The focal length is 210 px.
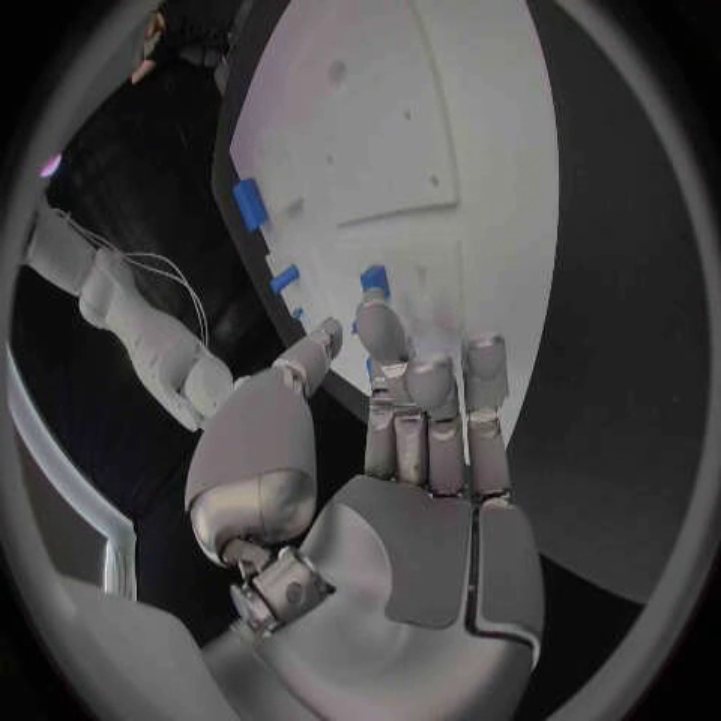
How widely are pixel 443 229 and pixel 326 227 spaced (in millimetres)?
112

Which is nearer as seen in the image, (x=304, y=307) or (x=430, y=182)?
(x=430, y=182)

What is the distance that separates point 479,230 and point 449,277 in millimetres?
28

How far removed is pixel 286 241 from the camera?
243mm

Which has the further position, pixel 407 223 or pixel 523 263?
pixel 407 223

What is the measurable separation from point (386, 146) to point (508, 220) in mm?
72

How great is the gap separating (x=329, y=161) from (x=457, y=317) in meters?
0.126

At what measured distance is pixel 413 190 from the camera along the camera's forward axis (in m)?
0.094

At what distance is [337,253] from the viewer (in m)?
0.180

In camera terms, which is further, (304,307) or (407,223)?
(304,307)

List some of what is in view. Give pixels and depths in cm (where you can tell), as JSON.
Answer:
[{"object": "peg", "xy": [374, 280], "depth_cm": 13.5}, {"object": "board", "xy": [391, 122]}]

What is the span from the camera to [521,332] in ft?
0.326

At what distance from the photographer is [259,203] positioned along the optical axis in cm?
22.2

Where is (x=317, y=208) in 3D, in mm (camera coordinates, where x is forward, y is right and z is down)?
(165, -42, -113)

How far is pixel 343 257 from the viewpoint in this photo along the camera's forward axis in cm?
17.7

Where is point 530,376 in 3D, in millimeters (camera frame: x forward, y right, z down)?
(110, 114, 9)

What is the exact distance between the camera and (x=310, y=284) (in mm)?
245

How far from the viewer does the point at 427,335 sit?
0.156 meters
